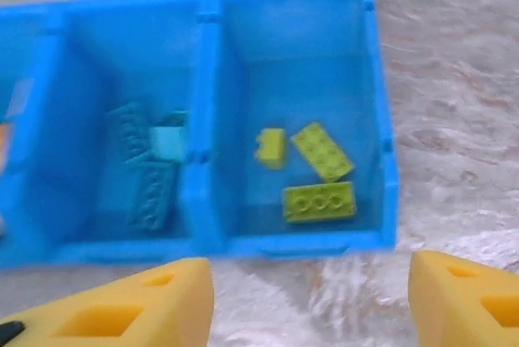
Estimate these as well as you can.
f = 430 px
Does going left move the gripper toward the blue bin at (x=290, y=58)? yes
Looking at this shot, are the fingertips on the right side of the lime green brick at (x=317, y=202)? no
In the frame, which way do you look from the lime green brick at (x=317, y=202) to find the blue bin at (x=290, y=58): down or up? up
